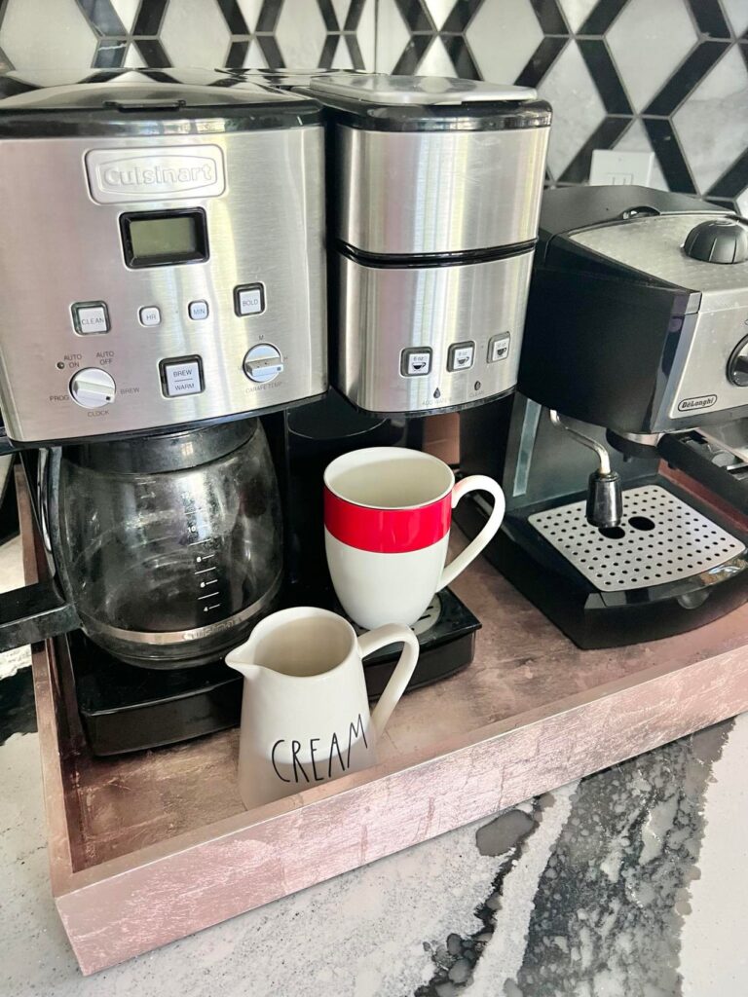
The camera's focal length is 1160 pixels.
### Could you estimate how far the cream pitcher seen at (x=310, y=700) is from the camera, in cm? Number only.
66.1

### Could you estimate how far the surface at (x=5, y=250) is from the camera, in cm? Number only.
58.6

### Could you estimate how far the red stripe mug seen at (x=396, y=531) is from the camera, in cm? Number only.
73.1

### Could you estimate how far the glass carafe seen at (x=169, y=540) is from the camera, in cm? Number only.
76.9

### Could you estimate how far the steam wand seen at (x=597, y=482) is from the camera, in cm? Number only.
79.0

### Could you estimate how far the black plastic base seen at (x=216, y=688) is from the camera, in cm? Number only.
74.1

